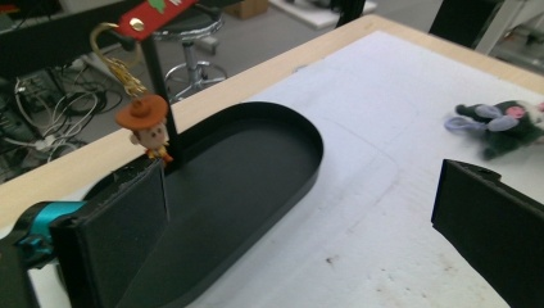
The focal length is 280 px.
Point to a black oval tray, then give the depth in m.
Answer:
(257,167), 0.343 m

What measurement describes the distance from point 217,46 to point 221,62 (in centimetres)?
18.1

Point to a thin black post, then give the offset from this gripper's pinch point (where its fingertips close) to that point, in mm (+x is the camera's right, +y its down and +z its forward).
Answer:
[157, 75], offset (-111, -77, 132)

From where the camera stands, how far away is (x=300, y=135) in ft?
1.235

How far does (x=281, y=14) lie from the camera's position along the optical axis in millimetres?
2181

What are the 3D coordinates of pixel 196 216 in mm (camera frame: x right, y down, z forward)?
(-80, 66, 296)

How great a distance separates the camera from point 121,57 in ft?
5.544

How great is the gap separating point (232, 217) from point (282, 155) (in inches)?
4.12

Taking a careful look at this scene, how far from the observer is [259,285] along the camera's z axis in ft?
0.829

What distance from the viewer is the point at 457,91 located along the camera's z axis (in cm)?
46.6

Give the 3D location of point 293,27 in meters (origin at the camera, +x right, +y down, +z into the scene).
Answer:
(0.153, -0.926, 2.033)

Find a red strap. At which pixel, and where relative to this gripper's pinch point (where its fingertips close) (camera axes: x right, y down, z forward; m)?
(150,16), offset (-0.092, -0.101, 0.073)

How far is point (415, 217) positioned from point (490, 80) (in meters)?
0.362

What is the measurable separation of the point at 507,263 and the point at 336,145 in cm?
30.8

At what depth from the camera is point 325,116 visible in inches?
16.20

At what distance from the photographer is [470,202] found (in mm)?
80

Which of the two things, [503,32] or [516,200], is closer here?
[516,200]

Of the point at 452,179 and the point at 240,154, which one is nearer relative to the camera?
the point at 452,179

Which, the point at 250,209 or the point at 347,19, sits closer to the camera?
the point at 250,209

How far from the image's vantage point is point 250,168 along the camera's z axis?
13.44 inches
